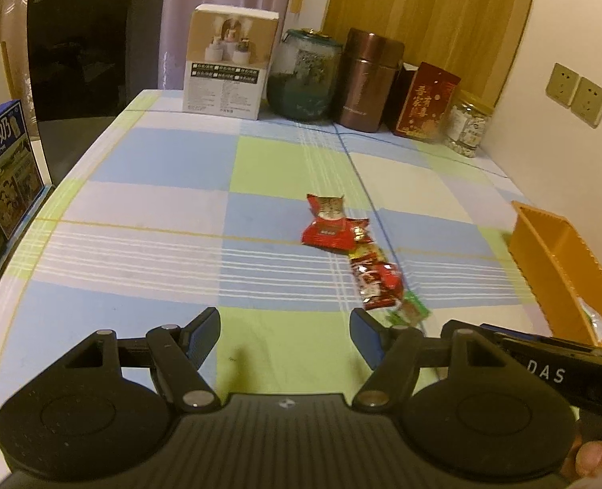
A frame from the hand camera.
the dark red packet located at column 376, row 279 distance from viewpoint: 25.5 centimeters
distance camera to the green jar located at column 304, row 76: 44.6 centimeters
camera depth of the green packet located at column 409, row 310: 24.1 centimeters
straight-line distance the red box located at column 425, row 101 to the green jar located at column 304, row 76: 24.9 centimeters
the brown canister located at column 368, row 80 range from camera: 47.1 centimeters
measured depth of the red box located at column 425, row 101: 51.0 centimeters
